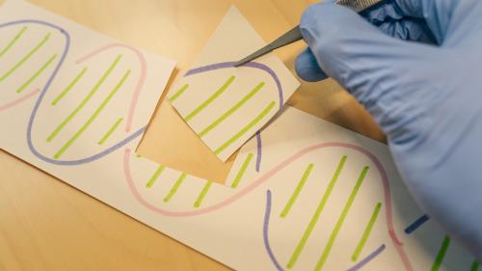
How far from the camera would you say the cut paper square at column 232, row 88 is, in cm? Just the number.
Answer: 36.7
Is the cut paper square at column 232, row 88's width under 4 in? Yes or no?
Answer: Yes.
